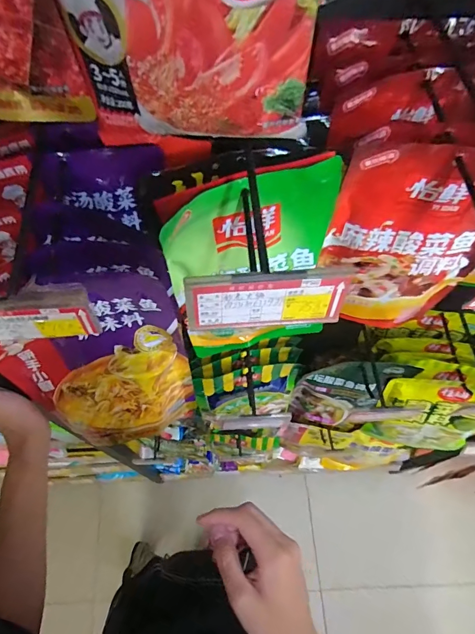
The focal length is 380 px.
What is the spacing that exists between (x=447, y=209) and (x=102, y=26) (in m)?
0.337

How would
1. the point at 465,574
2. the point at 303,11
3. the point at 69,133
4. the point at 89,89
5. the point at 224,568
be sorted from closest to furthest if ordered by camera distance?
1. the point at 303,11
2. the point at 89,89
3. the point at 224,568
4. the point at 69,133
5. the point at 465,574

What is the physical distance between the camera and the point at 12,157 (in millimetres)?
377

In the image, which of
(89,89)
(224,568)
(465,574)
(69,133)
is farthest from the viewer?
(465,574)

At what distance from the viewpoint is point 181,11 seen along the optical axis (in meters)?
0.215

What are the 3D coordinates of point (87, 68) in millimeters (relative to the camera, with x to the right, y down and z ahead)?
(-94, -152, 248)

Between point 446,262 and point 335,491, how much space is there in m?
1.333

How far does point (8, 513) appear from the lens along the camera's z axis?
36.7 cm

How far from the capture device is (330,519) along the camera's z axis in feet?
4.995

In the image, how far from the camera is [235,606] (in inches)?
11.68

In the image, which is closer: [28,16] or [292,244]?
[28,16]

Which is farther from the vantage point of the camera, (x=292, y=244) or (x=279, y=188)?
(x=292, y=244)

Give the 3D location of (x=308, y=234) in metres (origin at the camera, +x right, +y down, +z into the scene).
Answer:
(0.072, -0.081, 0.411)

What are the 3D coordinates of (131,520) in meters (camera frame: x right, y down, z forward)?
(-0.384, 0.737, 1.266)

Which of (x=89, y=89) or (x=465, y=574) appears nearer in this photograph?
(x=89, y=89)

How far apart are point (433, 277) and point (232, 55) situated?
0.354m

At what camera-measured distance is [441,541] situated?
1.521m

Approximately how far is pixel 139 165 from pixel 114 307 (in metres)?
0.147

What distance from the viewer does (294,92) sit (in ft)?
0.824

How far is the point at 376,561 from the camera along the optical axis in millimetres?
1538

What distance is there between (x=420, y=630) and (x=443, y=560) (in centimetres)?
35.9

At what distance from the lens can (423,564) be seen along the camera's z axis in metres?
1.520

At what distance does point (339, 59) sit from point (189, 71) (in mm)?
301
